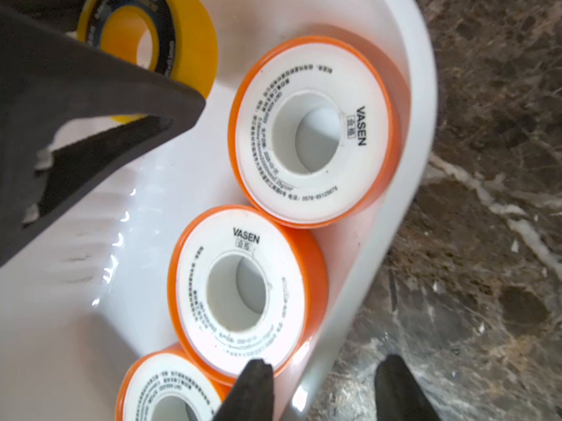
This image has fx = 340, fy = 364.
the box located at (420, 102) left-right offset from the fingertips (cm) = right: 2.2
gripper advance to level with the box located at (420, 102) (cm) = 1.7
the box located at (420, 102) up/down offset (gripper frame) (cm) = up: 6.8
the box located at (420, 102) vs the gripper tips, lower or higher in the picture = higher
